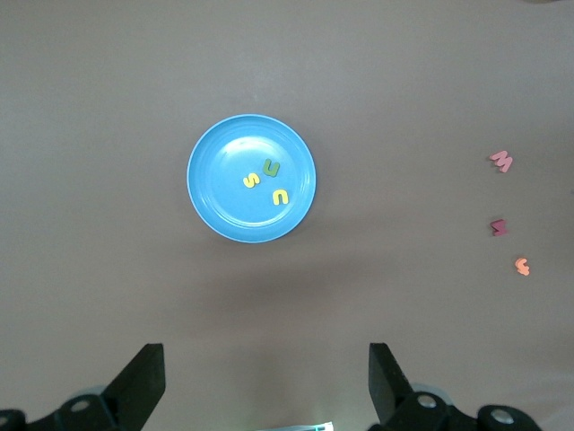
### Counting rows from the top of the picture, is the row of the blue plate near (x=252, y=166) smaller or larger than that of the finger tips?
Smaller.

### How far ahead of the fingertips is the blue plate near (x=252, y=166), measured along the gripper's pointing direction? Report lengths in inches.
15 inches.

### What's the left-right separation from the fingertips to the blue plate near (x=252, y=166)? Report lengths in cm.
Left: 5 centimeters.

